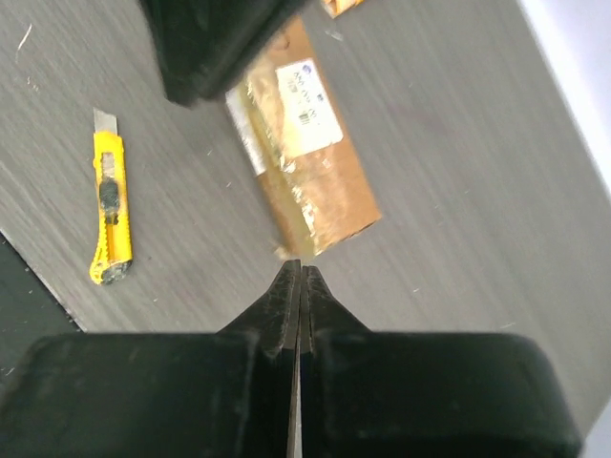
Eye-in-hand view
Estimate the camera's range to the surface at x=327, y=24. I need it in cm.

About 41.6 cm from the camera.

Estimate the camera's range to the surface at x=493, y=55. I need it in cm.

About 52.3 cm from the camera.

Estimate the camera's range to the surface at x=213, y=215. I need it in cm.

About 35.4 cm from the camera.

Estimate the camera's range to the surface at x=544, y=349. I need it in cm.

About 53.1 cm from the camera.

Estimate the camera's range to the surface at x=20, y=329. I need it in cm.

About 28.8 cm from the camera.

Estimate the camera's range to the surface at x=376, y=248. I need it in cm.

About 42.5 cm from the camera.

